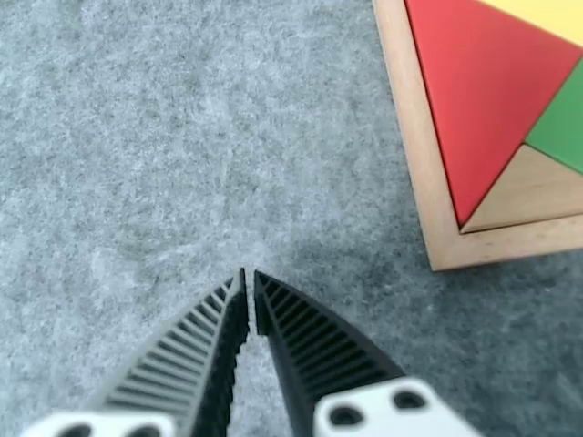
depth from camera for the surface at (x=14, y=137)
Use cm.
About 18.8 cm
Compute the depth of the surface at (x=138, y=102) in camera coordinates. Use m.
About 0.173 m
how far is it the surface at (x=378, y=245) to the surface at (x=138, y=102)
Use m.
About 0.116 m
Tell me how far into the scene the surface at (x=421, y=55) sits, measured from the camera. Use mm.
About 138 mm
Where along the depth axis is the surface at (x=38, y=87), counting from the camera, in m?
About 0.189 m
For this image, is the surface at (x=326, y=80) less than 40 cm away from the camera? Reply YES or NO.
YES
